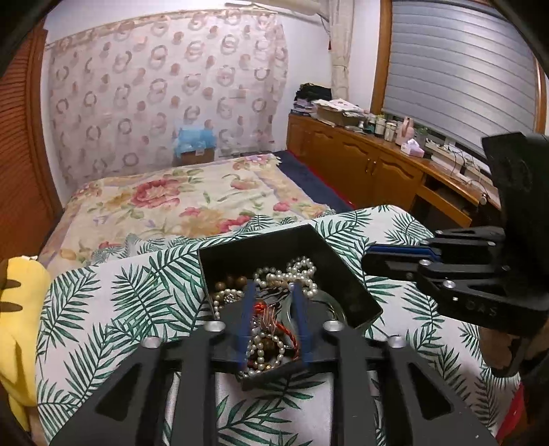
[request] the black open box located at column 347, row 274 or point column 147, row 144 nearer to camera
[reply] the black open box located at column 347, row 274
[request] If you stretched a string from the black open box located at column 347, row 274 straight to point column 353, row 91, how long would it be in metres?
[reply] 2.1 m
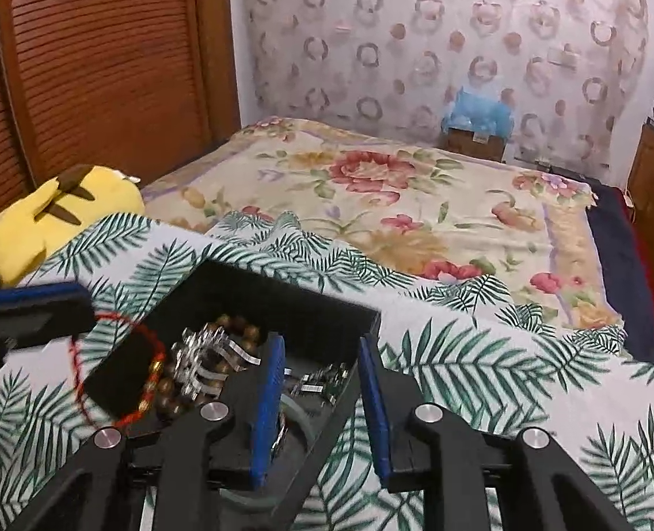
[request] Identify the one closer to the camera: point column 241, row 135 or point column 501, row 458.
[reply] point column 501, row 458
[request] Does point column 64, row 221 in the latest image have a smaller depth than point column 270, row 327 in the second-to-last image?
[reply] nope
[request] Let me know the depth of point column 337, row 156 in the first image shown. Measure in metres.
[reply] 1.6 m
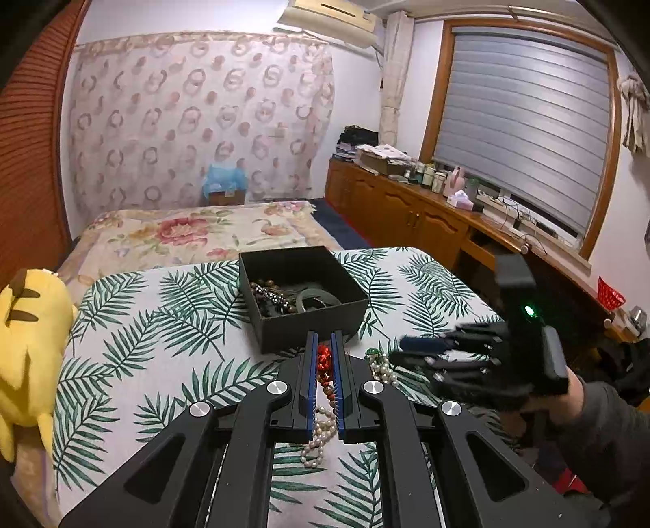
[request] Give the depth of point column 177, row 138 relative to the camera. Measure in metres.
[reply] 1.5 m
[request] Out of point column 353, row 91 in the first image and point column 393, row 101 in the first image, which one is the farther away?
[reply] point column 353, row 91 in the first image
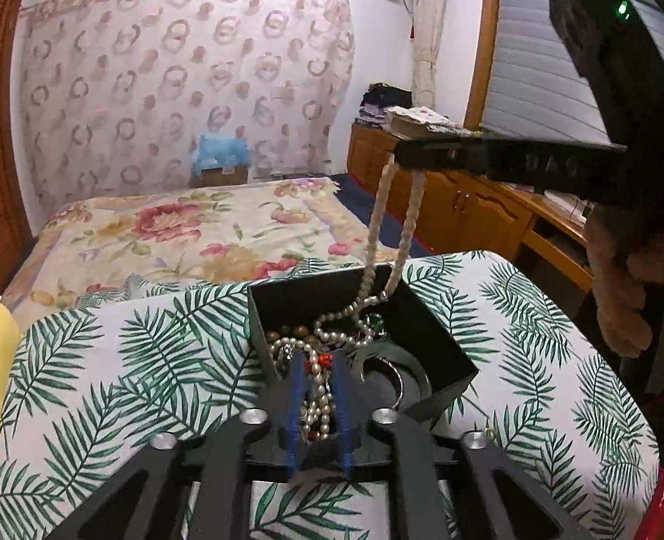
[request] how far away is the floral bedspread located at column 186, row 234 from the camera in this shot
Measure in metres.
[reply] 0.9 m
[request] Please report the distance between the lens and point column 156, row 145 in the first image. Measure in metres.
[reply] 1.6 m
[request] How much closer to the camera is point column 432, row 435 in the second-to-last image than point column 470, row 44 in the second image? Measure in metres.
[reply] 1.4 m
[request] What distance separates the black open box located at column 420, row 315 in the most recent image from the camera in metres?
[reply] 0.2 m
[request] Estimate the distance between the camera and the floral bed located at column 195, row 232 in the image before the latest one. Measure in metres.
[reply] 1.0 m
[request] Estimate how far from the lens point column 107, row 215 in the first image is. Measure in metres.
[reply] 0.7 m
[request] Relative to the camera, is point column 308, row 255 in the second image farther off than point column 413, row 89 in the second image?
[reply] nope
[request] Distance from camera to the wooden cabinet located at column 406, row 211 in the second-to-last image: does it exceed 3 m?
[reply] nope
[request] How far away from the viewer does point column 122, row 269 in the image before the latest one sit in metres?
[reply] 0.7 m
